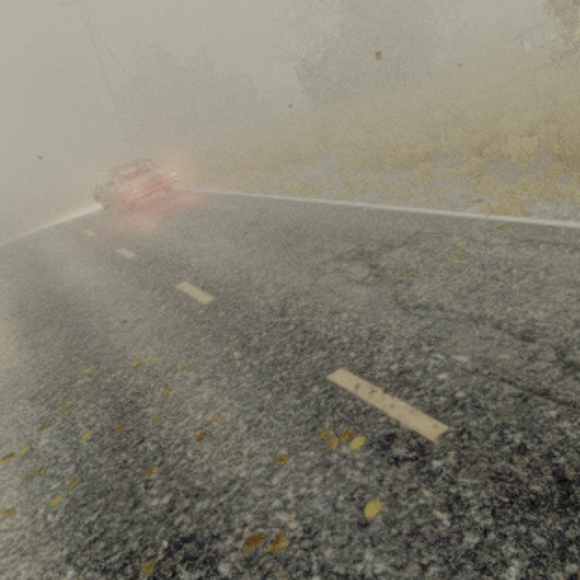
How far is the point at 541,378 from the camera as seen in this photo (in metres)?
4.67

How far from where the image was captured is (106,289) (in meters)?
11.6

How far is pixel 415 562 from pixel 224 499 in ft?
5.54

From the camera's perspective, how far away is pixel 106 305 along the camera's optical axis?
10.6 m

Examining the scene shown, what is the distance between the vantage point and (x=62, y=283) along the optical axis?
13.4m

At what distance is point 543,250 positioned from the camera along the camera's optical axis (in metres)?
6.68

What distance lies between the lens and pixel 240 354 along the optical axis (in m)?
6.95

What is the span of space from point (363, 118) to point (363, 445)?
16.5 meters

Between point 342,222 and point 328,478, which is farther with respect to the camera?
point 342,222

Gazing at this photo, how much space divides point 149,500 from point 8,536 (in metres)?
1.42

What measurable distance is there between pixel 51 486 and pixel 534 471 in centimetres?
442

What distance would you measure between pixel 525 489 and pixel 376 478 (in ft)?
3.34

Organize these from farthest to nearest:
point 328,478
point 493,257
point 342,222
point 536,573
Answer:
point 342,222, point 493,257, point 328,478, point 536,573

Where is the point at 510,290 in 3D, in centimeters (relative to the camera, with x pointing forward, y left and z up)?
(606, -225, 2)

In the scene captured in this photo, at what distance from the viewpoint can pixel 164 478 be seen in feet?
17.8

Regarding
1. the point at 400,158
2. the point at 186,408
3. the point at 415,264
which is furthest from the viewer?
the point at 400,158

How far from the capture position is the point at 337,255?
8792 mm

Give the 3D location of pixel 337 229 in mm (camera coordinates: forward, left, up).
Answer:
(10027, -811, 1077)

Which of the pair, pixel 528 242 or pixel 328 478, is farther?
pixel 528 242

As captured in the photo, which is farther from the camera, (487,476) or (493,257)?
(493,257)
